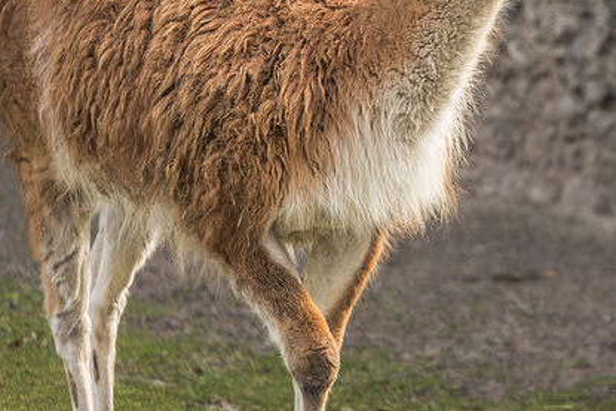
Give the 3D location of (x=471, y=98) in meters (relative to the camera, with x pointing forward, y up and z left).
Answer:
(8.21, 0.31, -0.47)

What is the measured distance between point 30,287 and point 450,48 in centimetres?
541

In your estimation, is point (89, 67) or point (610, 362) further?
point (610, 362)

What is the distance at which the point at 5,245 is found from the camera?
13.7 metres

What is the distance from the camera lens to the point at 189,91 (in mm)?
7658

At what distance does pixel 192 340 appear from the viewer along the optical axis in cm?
1150

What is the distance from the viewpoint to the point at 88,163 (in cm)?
845

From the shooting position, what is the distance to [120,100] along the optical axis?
807 centimetres

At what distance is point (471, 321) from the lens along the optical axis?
1233 centimetres

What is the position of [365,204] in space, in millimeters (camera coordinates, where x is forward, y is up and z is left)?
(7491, 4, -153)

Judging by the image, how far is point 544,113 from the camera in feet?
49.4

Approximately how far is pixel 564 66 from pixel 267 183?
764 cm

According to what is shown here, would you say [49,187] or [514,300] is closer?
[49,187]

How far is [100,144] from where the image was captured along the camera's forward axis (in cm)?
826

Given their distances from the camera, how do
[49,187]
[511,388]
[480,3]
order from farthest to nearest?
[511,388] → [49,187] → [480,3]

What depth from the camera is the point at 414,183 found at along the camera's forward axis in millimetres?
7558

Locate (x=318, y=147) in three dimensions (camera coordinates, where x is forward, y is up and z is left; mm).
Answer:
(7472, 152, -27)

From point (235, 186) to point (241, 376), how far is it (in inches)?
131

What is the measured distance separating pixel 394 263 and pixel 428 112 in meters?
6.44

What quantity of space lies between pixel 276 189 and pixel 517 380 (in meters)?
3.88

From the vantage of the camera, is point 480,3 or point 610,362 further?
point 610,362

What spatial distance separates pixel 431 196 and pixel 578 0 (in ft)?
23.2

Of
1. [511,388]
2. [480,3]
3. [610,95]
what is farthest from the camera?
[610,95]
